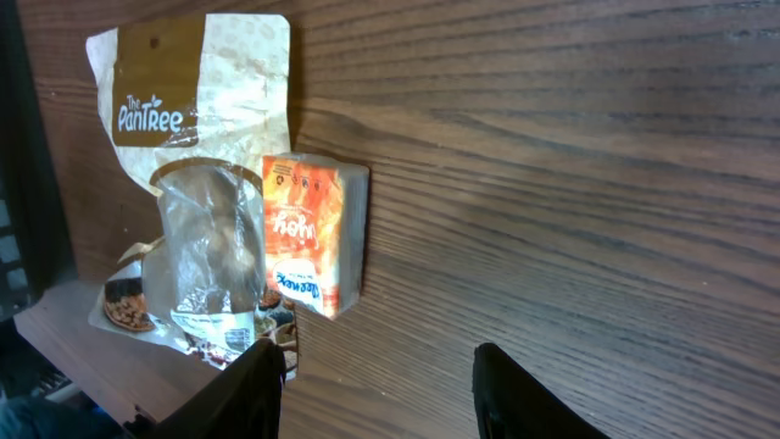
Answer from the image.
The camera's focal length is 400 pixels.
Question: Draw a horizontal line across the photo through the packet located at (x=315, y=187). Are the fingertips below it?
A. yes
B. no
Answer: A

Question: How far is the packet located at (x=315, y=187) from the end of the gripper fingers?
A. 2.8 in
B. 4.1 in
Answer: B

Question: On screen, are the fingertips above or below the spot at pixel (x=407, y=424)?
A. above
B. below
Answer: A

